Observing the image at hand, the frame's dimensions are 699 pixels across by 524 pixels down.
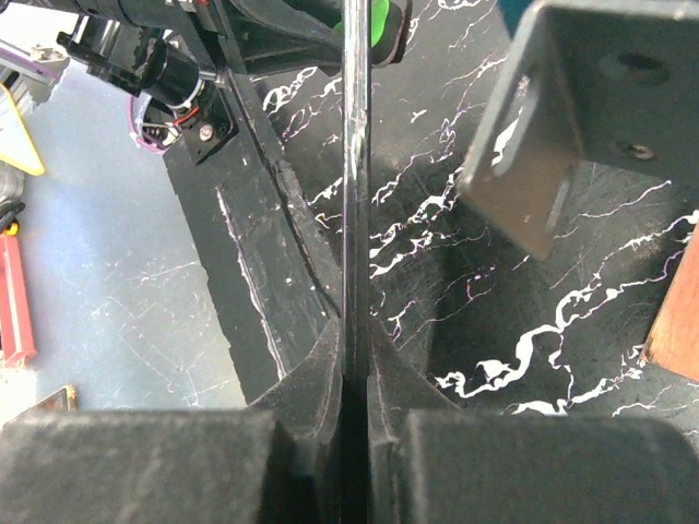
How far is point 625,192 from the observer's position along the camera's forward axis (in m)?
0.318

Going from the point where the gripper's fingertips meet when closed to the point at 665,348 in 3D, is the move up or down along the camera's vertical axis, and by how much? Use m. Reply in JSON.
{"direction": "down", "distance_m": 0.034}

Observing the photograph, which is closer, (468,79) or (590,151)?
(590,151)

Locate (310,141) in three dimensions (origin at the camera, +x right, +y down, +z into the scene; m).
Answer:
(-0.038, -0.119, 0.472)

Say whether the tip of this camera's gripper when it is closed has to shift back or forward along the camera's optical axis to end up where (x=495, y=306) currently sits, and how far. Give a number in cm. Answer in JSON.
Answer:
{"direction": "forward", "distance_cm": 20.3}

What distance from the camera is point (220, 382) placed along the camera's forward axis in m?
0.485

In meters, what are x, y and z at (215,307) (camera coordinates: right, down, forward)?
(-0.141, 0.048, 0.504)

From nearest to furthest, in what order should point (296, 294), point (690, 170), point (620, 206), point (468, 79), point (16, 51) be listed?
1. point (690, 170)
2. point (620, 206)
3. point (468, 79)
4. point (296, 294)
5. point (16, 51)

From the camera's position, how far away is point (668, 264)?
299mm

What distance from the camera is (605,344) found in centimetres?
31.0

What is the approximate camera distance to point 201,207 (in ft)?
1.775

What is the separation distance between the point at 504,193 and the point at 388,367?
58mm

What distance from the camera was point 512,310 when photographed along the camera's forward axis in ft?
1.134

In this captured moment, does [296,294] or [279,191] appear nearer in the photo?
[296,294]

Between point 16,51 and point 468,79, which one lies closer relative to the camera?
point 468,79

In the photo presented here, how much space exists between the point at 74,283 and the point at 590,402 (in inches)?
25.29

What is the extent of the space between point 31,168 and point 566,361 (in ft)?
2.586

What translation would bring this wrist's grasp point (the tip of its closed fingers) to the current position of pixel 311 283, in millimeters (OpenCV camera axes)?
(-32, 1, 299)

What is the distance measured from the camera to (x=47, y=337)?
672 millimetres

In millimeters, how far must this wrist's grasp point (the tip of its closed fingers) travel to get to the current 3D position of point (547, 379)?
235

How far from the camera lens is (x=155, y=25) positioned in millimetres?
267

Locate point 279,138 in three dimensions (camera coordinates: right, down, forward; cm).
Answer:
(-7.3, -12.9, 49.6)

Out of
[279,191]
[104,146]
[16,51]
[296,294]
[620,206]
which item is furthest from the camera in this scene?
[16,51]

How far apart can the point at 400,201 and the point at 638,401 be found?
0.230m

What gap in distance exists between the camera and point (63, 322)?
25.80 inches
